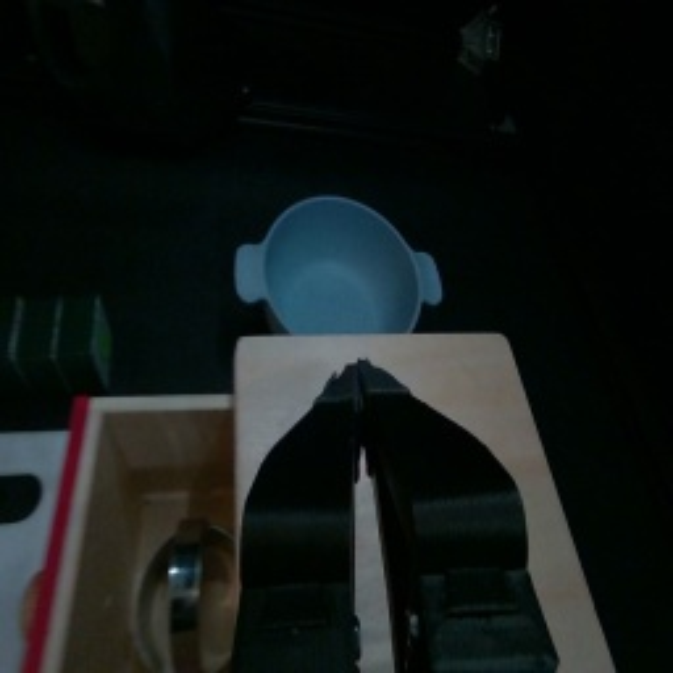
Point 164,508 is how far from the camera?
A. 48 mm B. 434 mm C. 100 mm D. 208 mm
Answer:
D
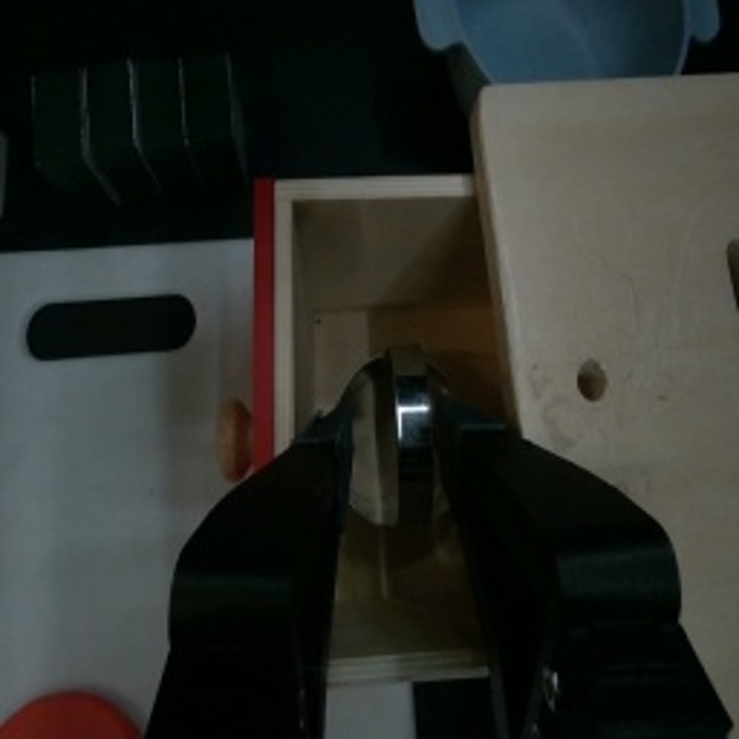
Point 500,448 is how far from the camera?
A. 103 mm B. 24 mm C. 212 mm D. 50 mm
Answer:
A
